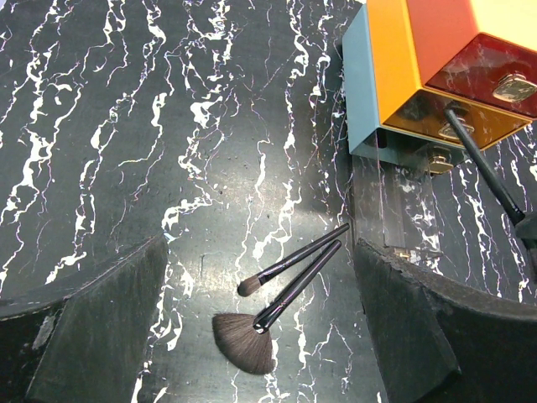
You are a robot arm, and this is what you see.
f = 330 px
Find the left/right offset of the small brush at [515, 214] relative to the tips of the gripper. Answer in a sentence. To line the gripper up with the small brush at [515, 214], it needs to move 22.4 centimetres right.
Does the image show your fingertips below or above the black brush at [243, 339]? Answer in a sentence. The fingertips appear above the black brush at [243, 339] in the image.
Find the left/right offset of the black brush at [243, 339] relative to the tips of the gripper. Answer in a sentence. To line the gripper up with the black brush at [243, 339], it needs to move 1.7 centimetres left.
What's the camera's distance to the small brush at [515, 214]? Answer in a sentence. Measured from the camera, the small brush at [515, 214] is 28.6 centimetres away.
